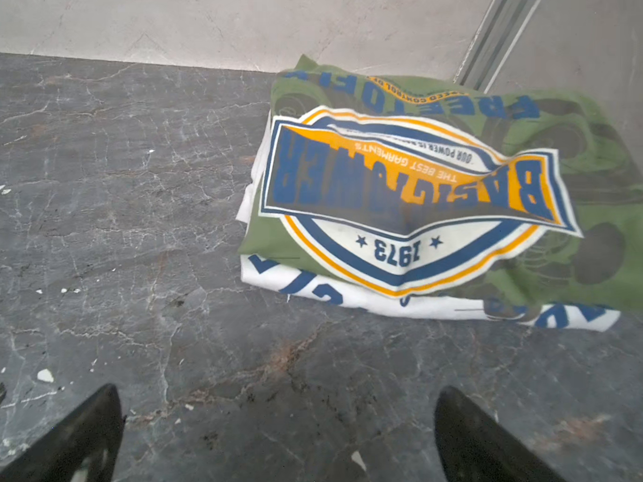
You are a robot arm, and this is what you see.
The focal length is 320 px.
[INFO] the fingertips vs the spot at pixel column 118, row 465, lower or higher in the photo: higher
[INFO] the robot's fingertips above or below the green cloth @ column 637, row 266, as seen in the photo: below
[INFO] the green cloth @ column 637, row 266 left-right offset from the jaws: 6 inches to the right
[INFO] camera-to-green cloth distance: 6 inches
